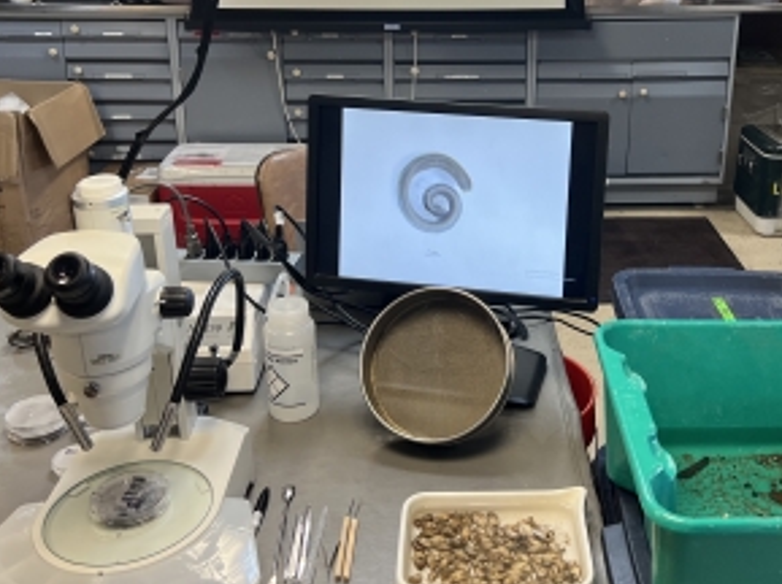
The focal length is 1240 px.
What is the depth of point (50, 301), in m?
1.270
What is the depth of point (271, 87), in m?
4.054
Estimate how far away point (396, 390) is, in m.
1.669
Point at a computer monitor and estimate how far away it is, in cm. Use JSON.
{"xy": [455, 198], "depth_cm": 178.8}
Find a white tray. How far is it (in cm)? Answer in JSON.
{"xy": [507, 512], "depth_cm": 149.5}
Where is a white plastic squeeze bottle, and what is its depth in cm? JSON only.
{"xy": [290, 355], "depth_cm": 165.0}
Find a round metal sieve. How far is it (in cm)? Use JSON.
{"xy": [437, 366], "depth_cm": 168.2}
